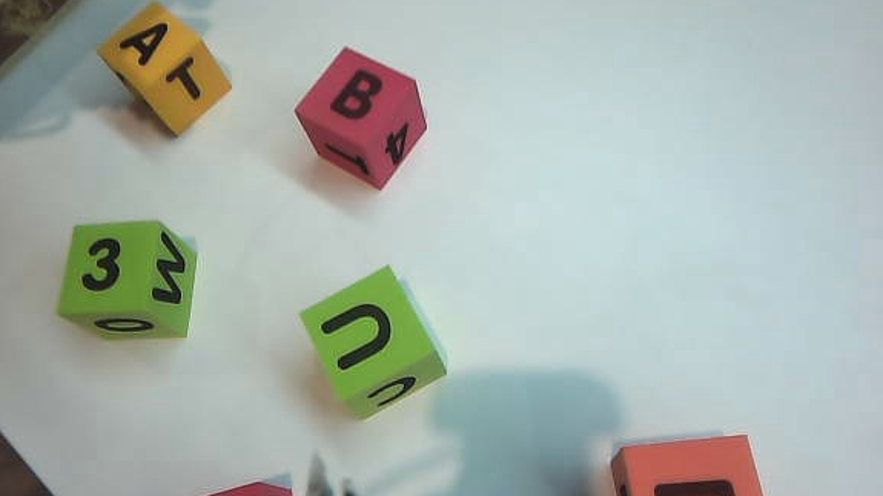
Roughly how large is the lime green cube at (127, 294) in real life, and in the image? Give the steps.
True size ≈ 6.6 cm
Opposite edges: (127, 221), (127, 337)
Size in pixels = 337 - 221 = 116 px
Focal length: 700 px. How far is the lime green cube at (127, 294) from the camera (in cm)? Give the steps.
Distance from the camera = focal length × true size / size in pixels = 700 × 6.6 / 116 = 39.8 cm
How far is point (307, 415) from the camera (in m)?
0.377
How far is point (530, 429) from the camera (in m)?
0.355
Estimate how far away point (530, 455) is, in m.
0.350
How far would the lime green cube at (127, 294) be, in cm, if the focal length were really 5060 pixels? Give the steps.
Distance from the camera = focal length × true size / size in pixels = 5060 × 6.6 / 116 = 287.9 cm
